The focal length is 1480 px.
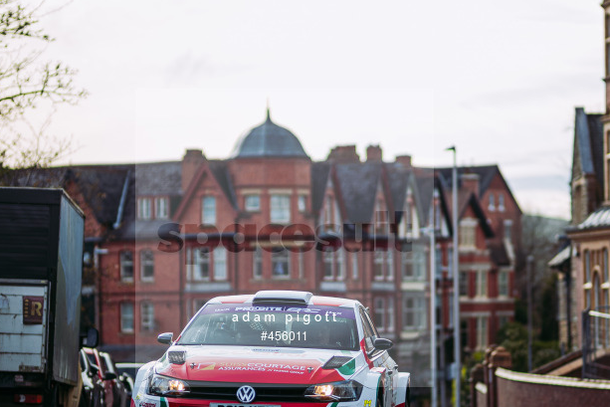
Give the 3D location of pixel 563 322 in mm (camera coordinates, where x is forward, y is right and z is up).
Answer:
(67624, 11833, -5463)

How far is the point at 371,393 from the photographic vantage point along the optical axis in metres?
12.5

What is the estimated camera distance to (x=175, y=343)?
43.4ft

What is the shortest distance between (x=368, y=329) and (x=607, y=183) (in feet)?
117

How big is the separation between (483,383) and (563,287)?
27.2 m

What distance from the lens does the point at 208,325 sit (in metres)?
13.5

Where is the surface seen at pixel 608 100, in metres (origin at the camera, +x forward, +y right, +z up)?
(47.32, 9.67, 3.30)

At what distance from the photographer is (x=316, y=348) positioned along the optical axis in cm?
1322

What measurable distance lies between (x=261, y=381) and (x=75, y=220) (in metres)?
9.74

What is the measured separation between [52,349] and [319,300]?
656 cm

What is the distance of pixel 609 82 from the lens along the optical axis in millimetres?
47304

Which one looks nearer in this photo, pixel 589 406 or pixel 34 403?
pixel 34 403

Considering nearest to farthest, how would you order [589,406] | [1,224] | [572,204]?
1. [1,224]
2. [589,406]
3. [572,204]

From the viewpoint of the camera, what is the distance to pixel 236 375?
12.3 meters

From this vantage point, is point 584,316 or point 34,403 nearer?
point 34,403

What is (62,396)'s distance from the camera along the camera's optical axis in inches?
847

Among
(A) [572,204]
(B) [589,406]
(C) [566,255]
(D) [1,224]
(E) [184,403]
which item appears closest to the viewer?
(E) [184,403]

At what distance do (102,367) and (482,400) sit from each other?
743 inches

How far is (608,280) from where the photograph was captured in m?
47.9

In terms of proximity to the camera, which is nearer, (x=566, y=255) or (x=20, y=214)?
(x=20, y=214)

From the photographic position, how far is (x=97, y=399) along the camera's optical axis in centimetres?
2591

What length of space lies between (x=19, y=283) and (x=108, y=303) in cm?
5274

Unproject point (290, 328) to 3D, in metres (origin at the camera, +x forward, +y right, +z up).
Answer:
(13.50, -0.14, -1.15)
